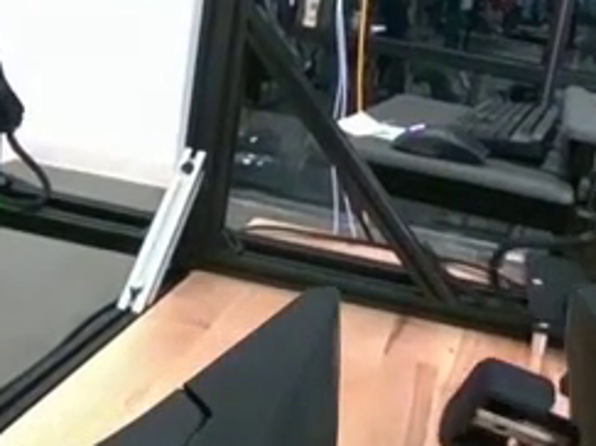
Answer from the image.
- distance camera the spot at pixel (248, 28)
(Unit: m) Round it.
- 0.66 metres
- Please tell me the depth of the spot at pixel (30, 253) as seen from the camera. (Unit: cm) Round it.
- 72 centimetres
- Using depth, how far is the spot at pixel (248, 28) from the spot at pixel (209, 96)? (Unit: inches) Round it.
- 3 inches
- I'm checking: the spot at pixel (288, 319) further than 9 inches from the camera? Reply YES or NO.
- NO
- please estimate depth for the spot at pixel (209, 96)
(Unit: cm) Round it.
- 68 centimetres
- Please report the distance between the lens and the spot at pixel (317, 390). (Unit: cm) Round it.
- 8 centimetres
